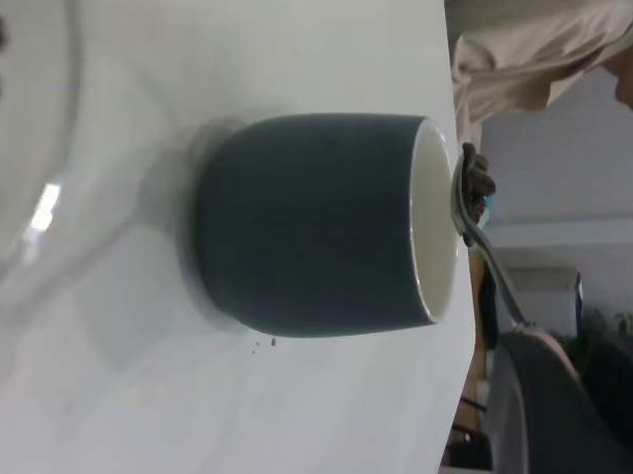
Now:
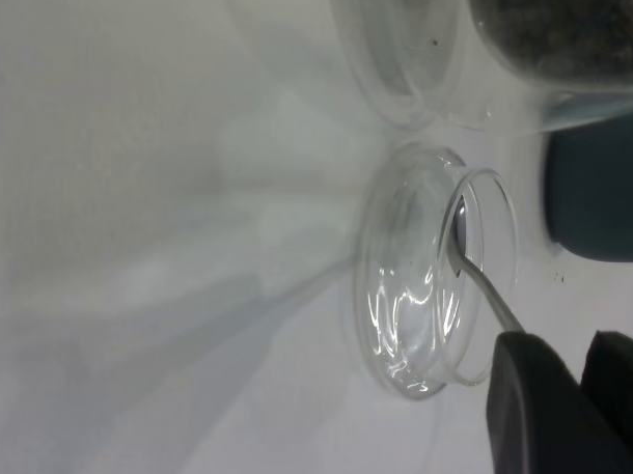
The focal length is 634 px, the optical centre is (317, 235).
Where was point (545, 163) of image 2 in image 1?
[187, 212]
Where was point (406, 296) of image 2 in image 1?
out of view
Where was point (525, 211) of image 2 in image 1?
[149, 298]
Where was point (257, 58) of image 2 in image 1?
out of view
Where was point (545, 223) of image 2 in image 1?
[208, 291]
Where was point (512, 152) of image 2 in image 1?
[79, 234]
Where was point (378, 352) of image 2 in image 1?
out of view
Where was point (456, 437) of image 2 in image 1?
out of view
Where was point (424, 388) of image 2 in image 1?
out of view
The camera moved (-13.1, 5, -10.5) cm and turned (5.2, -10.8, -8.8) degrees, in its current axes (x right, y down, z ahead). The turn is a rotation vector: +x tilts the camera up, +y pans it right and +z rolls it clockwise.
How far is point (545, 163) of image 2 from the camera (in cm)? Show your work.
In image 1: (187, 212)
Lens distortion: small
Without the rotation = (187, 212) rotated by (-5.2, 10.8, 8.8) degrees = (308, 259)
Parallax in x = 308 - 545 = -237 px
Pixels from centre = 308 - 317 = -9 px
Depth = (focal length · move right - pixels from centre · move ahead) / parallax = (634 · (-13.1) - (-9) · (-10.5)) / (-237) = (-8305.4 - 94.5) / (-237) = -8399.9 / (-237) = 35.4 cm
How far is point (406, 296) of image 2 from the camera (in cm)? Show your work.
In image 1: out of view, so can't triangulate
Depth ≈ 22.8 cm
